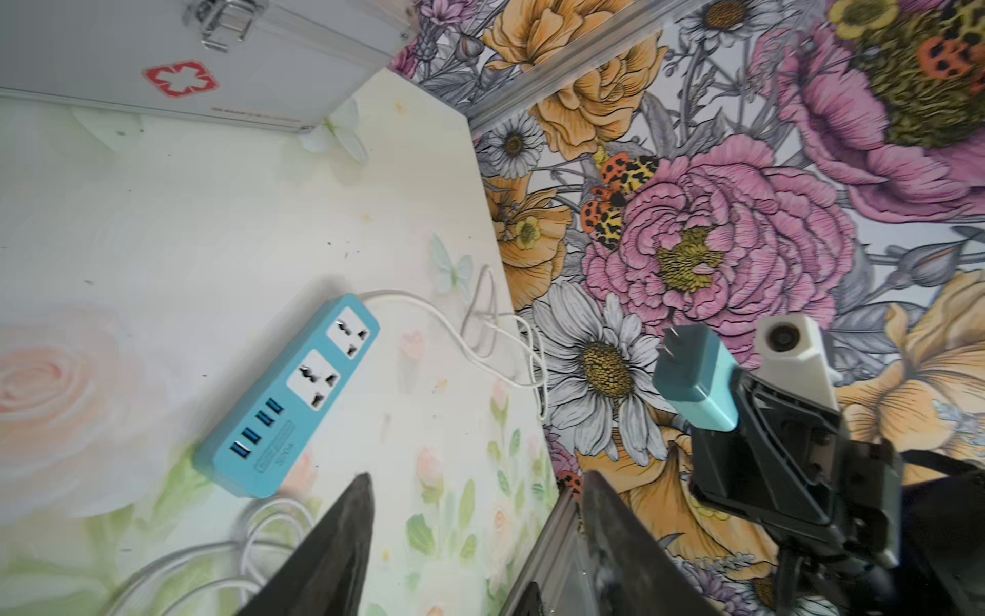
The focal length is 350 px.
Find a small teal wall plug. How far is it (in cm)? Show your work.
Location: (692, 383)
Edges: (694, 325), (695, 427)
Size in pixels = √((695 - 694)² + (427 - 325)²) = 102 px
Physical size ≈ 5.5 cm
Depth = focal length × physical size / size in pixels = 350 × 5.5 / 102 = 18.9 cm
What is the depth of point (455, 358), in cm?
48.1
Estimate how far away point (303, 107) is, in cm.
31.1
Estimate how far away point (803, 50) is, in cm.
47.7
